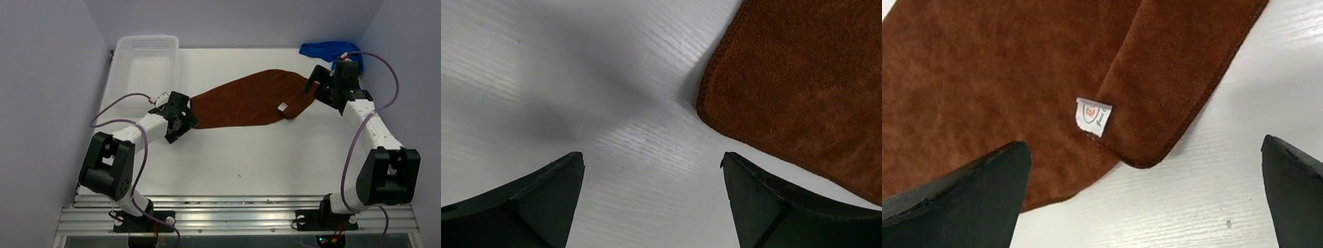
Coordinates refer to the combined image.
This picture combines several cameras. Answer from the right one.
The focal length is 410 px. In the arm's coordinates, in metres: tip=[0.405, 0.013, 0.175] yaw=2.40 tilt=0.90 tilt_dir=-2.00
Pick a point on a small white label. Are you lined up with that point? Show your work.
Small white label: pixel (1092, 116)
Going straight down, the gripper lands at: (1226, 117)
Offset right in the picture: about -0.089 m
Offset up in the picture: about 0.001 m
Picture right, in the arm's axes = (cos(yaw), sin(yaw)) = (cos(2.40), sin(2.40)) = (-0.737, 0.675)
Picture up, in the arm's axes = (-sin(yaw), cos(yaw)) = (-0.675, -0.737)
Move = offset right * picture right + offset up * picture up = -0.089 * (-0.737, 0.675) + 0.001 * (-0.675, -0.737) = (0.065, -0.061) m
New position = tip + move = (0.405, 0.013) + (0.065, -0.061) = (0.470, -0.048) m
Length of the move = sqrt(0.065^2 + (-0.061)^2) = 0.089 m
Lined up (within 0.02 m)? 0.089 >= 0.02, so no
